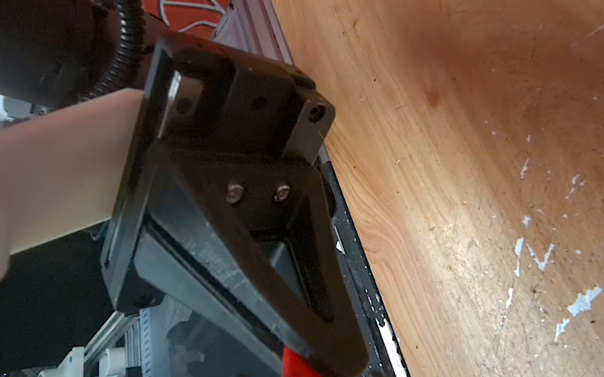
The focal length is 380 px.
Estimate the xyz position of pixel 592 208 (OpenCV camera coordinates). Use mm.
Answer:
(167, 11, 217)

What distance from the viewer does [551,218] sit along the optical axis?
0.231 m

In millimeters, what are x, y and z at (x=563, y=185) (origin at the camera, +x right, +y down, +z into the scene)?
(159, -2, 229)

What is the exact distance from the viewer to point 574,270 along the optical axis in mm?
219

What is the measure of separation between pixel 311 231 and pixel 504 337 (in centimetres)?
17.9

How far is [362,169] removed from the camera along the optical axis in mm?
350

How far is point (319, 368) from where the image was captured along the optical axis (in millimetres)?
103

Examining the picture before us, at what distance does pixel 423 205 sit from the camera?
0.298 m

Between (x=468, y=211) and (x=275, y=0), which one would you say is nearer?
(x=468, y=211)

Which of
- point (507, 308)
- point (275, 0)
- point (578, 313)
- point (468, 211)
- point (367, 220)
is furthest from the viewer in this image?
point (275, 0)

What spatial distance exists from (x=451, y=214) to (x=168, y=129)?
0.724ft

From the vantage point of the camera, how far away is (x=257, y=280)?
10.6 cm

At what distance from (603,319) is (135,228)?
0.785 feet

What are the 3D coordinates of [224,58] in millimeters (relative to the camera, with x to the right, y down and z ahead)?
(-25, -39, 123)

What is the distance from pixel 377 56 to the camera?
1.168 feet

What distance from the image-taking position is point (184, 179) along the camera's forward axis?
0.377ft

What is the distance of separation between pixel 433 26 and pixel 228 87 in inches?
9.91

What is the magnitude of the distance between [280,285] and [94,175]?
2.83 inches

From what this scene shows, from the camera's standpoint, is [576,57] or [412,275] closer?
[576,57]

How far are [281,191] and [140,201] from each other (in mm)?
48

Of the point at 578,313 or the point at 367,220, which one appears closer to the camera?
the point at 578,313

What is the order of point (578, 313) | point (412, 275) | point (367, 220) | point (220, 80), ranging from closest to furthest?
point (220, 80)
point (578, 313)
point (412, 275)
point (367, 220)

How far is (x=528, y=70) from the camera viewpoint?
0.830 ft
